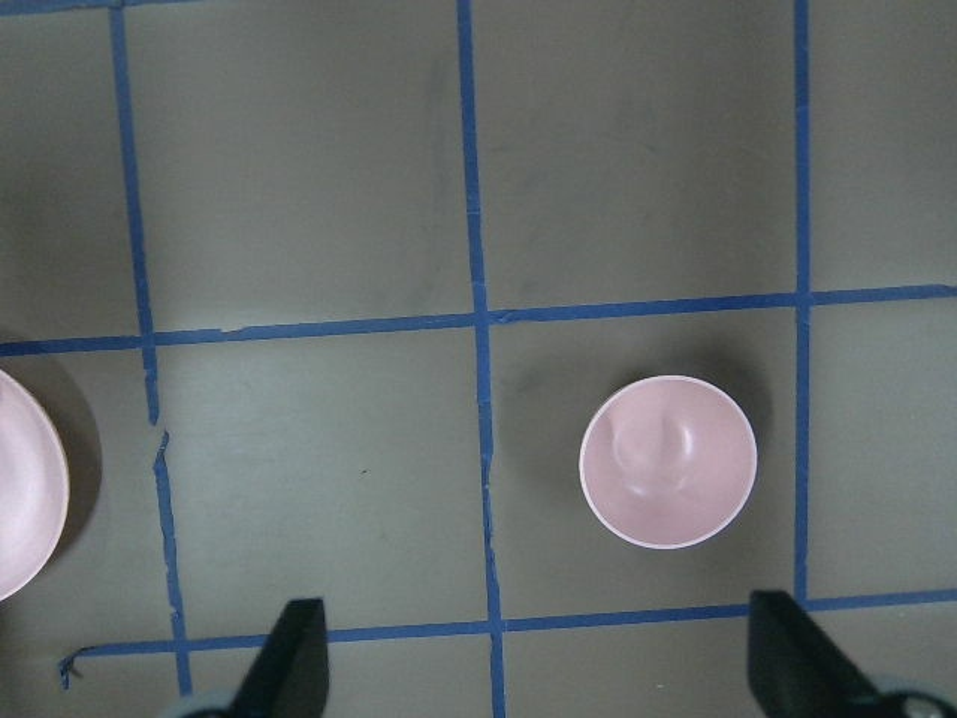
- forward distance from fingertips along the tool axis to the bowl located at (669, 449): 36.1 centimetres.
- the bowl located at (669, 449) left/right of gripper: Right.
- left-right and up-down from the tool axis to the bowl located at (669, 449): Right: 12.6 centimetres, then down: 4.6 centimetres.
